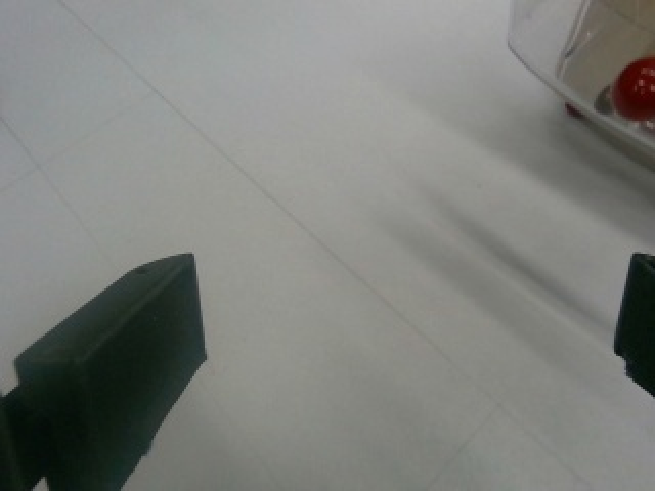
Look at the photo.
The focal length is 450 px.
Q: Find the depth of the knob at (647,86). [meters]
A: Depth: 0.111 metres.
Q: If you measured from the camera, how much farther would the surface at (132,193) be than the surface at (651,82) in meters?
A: Something like 0.177 metres.
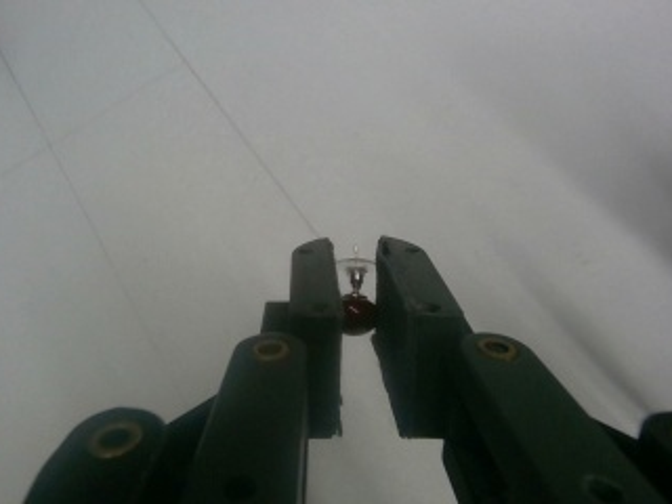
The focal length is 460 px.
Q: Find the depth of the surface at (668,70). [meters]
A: Depth: 0.235 metres.
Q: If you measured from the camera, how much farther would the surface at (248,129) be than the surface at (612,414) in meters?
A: Something like 0.059 metres.
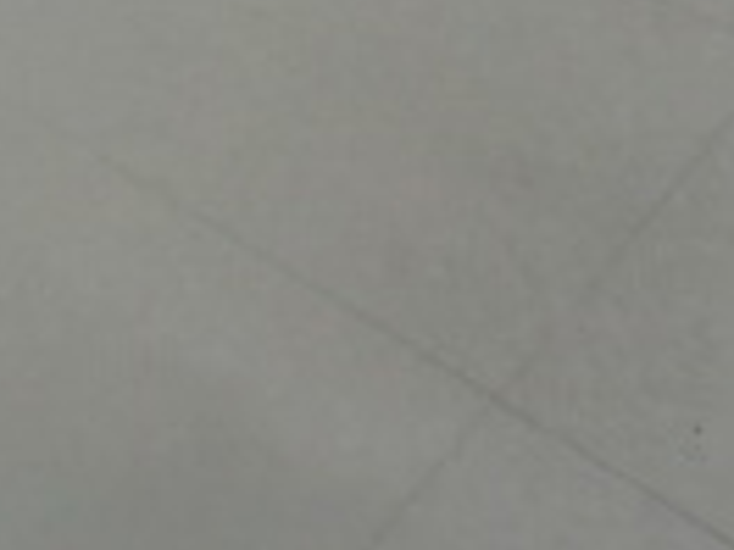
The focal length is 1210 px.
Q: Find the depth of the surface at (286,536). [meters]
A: Depth: 0.192 metres.
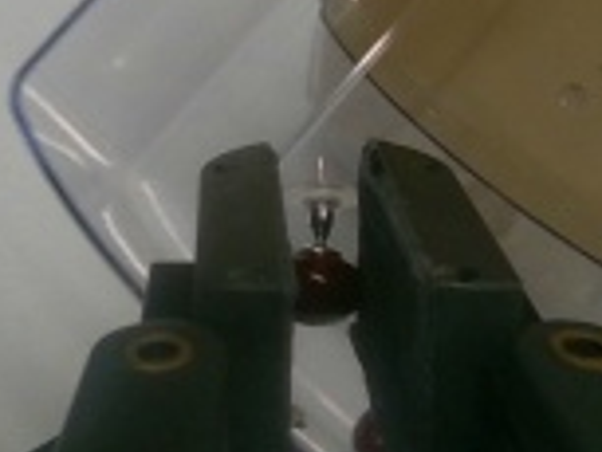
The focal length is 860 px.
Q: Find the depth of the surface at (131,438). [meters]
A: Depth: 0.062 metres.
